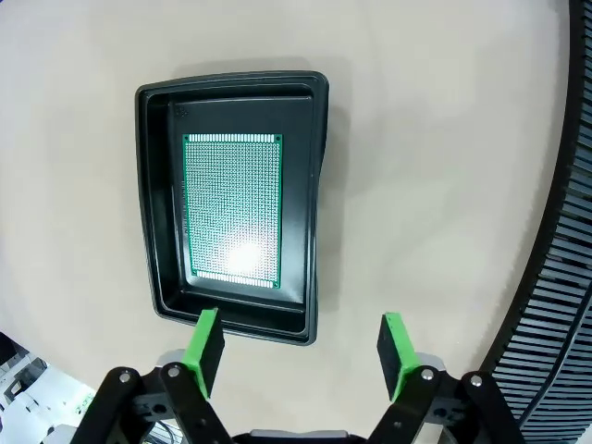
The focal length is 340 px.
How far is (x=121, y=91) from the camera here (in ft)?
0.799

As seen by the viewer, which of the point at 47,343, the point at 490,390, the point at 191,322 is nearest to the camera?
the point at 490,390

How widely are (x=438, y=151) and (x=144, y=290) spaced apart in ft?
0.945

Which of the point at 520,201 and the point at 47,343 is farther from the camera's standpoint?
the point at 47,343

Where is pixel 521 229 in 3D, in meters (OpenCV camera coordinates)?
(0.164, 0.000, 0.204)

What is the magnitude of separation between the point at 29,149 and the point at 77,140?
101 millimetres

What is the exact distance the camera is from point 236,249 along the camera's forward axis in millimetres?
262

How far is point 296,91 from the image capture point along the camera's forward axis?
0.667 feet

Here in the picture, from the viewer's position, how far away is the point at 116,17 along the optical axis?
22.3 cm

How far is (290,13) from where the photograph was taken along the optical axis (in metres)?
0.197

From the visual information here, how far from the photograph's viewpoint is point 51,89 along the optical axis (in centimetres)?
26.1

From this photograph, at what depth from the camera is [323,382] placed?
0.285 meters

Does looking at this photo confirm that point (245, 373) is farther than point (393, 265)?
Yes

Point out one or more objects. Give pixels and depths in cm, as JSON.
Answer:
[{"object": "board", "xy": [231, 210], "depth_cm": 25.1}]

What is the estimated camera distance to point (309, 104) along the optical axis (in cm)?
21.3

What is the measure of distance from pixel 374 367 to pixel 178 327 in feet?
0.623

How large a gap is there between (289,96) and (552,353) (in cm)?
29.2

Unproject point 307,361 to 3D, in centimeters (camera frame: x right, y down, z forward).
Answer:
(1.0, 11.7, 28.1)
